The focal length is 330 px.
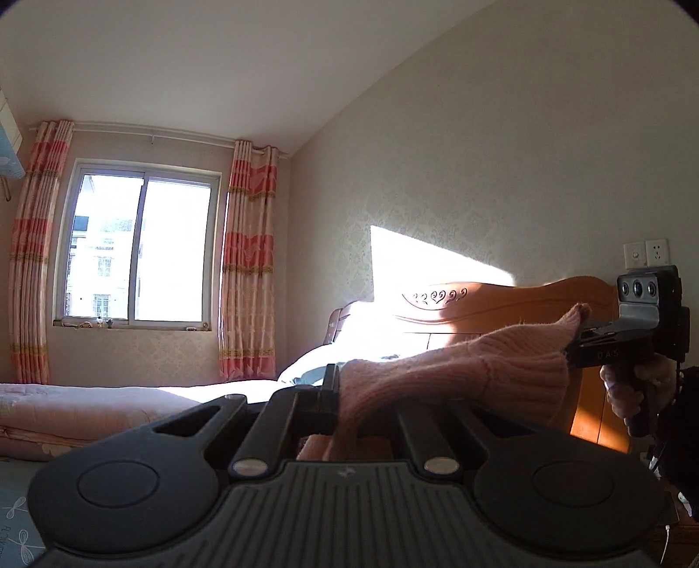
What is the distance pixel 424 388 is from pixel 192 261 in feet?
9.246

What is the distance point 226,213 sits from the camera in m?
2.515

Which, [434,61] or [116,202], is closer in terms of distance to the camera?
[434,61]

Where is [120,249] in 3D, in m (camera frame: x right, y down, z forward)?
(-1.862, -0.375, 2.217)

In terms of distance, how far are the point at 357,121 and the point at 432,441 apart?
2.372 meters

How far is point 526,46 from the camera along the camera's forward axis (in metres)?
0.956

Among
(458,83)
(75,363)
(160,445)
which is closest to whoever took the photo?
(160,445)

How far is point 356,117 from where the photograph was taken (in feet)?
6.866

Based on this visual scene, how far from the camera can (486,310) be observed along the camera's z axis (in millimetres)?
1160

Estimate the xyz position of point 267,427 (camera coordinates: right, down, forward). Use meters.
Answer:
(-0.020, 0.034, 0.077)

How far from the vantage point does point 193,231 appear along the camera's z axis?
257.9cm

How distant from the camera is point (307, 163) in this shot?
105.39 inches

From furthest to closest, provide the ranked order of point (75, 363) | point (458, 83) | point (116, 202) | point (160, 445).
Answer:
1. point (116, 202)
2. point (75, 363)
3. point (458, 83)
4. point (160, 445)

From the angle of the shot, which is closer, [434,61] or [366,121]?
[434,61]

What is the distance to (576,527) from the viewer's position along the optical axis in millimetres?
34

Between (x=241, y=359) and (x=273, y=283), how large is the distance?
69.0 cm

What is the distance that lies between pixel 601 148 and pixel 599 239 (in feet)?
1.074

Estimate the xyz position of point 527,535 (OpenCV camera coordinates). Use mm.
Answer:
(31, 41, 37)

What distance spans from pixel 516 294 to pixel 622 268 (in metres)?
0.414

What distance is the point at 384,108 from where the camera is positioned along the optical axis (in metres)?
1.820

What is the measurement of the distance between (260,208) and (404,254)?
158.3cm

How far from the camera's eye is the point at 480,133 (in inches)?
48.70

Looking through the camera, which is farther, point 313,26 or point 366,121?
point 366,121
